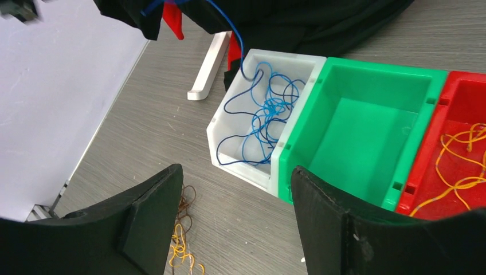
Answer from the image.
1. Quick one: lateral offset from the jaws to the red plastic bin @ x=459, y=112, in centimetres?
23.7 cm to the right, approximately.
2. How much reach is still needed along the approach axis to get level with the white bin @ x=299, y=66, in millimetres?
205 mm more.
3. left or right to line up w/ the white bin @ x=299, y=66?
right
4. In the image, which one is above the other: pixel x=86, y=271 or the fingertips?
In the image, the fingertips are above pixel x=86, y=271.
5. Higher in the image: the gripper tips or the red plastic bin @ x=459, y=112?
The red plastic bin @ x=459, y=112 is higher in the image.
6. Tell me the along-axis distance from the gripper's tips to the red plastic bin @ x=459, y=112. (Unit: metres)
0.107 m ahead.
